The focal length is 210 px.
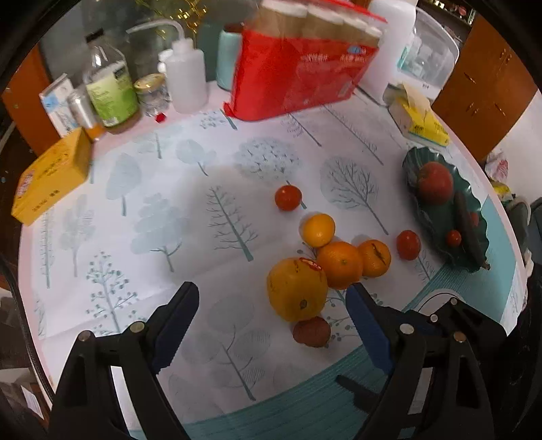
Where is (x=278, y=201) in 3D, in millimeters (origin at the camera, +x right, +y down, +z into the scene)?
(9, -29, 216)

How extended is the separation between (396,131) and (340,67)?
0.620ft

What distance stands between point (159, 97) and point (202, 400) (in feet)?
1.382

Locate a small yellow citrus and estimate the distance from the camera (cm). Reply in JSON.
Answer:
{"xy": [317, 230], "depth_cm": 19.5}

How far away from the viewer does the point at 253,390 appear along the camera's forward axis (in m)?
0.150

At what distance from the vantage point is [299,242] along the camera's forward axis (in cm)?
21.6

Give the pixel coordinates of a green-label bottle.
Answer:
(108,88)

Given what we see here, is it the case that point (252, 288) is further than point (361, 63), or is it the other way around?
point (361, 63)

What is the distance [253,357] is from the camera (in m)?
0.164

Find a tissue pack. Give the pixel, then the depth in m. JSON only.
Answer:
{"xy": [420, 118], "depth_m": 0.297}

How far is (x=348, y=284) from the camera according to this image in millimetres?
177

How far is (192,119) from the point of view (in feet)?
0.932

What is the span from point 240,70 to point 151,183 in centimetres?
18.2

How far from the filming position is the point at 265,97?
24.6 cm

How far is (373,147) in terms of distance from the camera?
0.989 feet

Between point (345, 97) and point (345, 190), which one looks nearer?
point (345, 190)

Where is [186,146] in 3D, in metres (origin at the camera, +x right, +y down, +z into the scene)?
(-0.115, -0.116, 0.257)

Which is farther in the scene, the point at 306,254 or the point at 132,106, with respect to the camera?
the point at 132,106

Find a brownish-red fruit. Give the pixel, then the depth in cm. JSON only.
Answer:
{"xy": [312, 332], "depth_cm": 15.6}

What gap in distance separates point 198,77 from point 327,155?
9.27 inches

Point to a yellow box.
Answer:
(51, 176)

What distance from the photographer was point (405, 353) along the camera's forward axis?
0.175 feet

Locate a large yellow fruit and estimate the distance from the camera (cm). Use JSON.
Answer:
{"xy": [296, 289], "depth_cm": 14.6}
